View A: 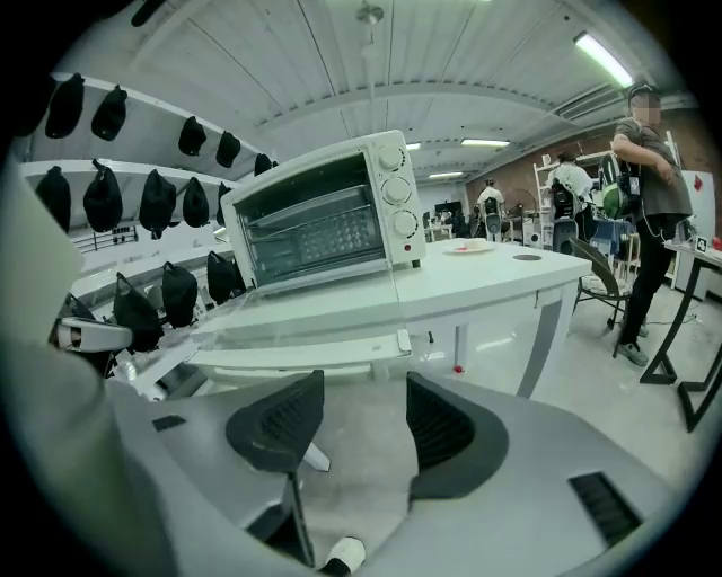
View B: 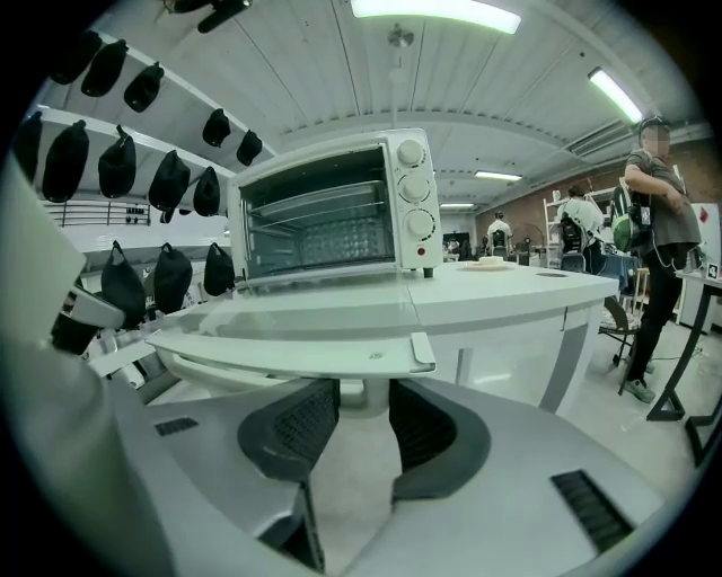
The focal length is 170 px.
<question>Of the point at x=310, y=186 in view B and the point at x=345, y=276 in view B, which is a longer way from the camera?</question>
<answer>the point at x=310, y=186 in view B</answer>
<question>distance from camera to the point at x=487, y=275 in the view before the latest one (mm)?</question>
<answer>217 mm</answer>
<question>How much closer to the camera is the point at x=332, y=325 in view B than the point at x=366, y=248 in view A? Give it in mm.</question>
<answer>400 mm</answer>
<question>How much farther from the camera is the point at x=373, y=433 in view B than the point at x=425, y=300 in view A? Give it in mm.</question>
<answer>485 mm</answer>
